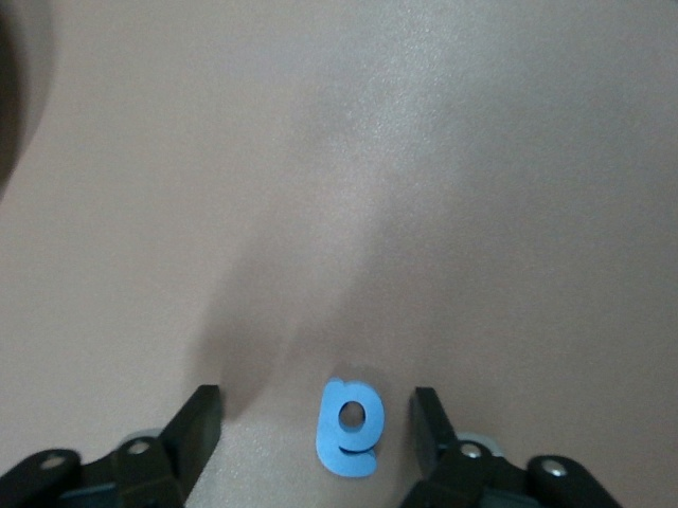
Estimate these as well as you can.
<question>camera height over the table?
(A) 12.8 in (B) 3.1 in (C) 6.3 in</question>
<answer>C</answer>
